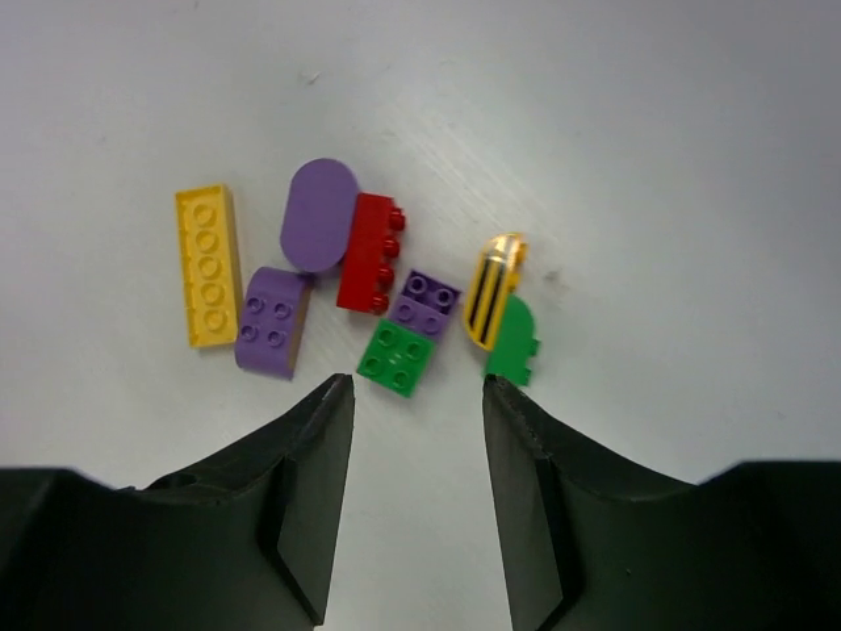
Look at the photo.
**Question:** Would the purple brick @ column 276, row 305 sit on the right once the photo is rotated through 180 degrees?
**Answer:** yes

**Question:** After rotating the frame by 180°, which direction from the red lego @ column 377, row 220, left or right, would you look to find the yellow lego @ column 203, row 209?
**Answer:** right

**Question:** From the camera's view, which side of the green brick @ column 396, row 358 should you push, right or left, to slide it toward the yellow lego @ column 203, row 209?
**Answer:** right

